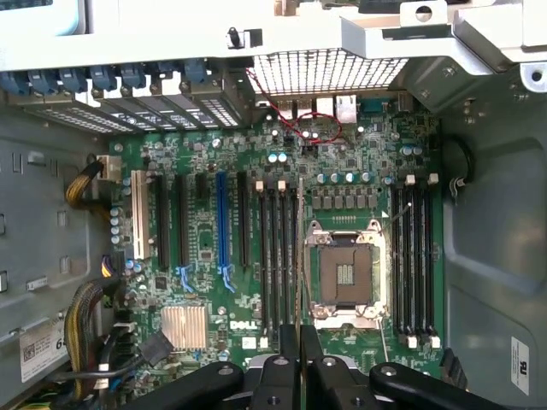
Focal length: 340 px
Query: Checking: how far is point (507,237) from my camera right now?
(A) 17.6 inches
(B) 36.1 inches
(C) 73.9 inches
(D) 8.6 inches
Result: D
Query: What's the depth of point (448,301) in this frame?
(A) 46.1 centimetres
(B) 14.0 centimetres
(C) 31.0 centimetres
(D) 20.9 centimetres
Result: C
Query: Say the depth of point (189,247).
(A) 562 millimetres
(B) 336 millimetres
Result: B
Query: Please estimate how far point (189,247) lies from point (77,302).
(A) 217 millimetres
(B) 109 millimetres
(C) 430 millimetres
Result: B
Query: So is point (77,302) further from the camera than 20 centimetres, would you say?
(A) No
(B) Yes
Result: B
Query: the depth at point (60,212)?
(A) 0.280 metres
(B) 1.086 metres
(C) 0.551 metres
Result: A
